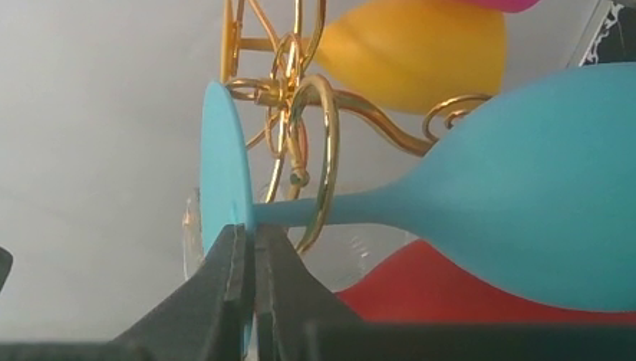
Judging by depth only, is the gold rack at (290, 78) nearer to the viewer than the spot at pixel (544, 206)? Nope
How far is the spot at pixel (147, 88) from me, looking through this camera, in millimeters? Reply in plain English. Relative to the camera, the spot at pixel (147, 88) sits at a depth of 550 millimeters.
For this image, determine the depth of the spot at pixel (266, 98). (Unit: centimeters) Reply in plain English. The spot at pixel (266, 98) is at a depth of 27.6 centimeters.
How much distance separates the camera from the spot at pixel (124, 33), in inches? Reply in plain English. The camera is separated from the spot at pixel (124, 33) by 20.3 inches.
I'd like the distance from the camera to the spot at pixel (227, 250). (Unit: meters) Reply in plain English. The distance between the lens and the spot at pixel (227, 250) is 0.118 meters.
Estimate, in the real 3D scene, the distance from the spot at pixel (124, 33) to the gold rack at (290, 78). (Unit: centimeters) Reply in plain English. A straight line from the spot at pixel (124, 33) to the gold rack at (290, 78) would be 29.5 centimeters long.
